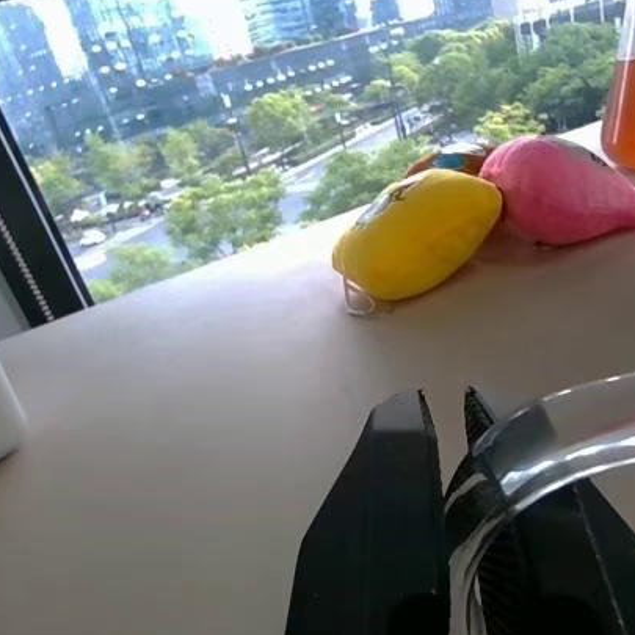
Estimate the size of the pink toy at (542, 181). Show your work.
True span: about 8.4 cm
Opposite edges: (495, 149), (615, 233)
Span in the image = sqrt((615 - 495)^2 + (233 - 149)^2) = 146 px
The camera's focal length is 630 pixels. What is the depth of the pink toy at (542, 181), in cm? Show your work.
Distance from the camera = focal length * true span / span in the image = 630 * 8.4 / 146 = 36.2 cm
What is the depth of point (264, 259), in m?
0.48
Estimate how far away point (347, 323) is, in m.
0.33
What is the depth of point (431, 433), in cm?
8.0
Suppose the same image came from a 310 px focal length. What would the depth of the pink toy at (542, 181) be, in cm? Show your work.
Distance from the camera = focal length * true span / span in the image = 310 * 8.4 / 146 = 17.8 cm
